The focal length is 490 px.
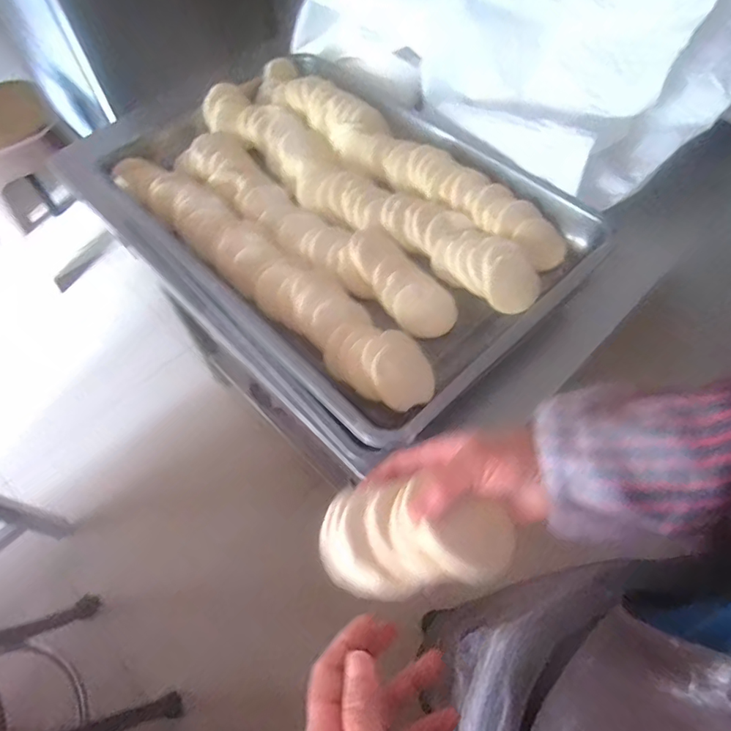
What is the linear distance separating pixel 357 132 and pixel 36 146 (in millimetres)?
1071

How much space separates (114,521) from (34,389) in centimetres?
46.4

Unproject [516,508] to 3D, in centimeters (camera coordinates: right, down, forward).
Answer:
(10.6, 10.1, 34.7)

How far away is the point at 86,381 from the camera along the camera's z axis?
154.9 cm

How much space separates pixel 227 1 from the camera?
1.364 m

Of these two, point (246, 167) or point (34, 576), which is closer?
point (246, 167)

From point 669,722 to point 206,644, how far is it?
1370mm

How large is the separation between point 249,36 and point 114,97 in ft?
1.377

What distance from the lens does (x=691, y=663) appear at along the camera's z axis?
20.3cm

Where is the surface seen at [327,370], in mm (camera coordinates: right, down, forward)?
(-41, 5, 528)

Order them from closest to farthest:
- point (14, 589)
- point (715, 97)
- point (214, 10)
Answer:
point (715, 97), point (14, 589), point (214, 10)

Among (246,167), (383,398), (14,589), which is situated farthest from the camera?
(14,589)

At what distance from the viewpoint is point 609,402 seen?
349mm

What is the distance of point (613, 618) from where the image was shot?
27.2 centimetres

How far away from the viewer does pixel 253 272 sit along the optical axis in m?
0.588

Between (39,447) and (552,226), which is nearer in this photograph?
(552,226)

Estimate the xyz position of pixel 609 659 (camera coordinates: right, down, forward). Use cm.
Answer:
(12.1, 14.6, 24.5)

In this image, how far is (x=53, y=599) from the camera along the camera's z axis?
124.4cm

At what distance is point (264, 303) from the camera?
22.10 inches

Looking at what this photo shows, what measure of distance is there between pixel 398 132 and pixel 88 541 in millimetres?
1318

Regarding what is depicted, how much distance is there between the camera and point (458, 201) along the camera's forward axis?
0.620 m

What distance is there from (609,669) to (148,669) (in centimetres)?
124.8

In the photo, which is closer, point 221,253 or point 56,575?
point 221,253
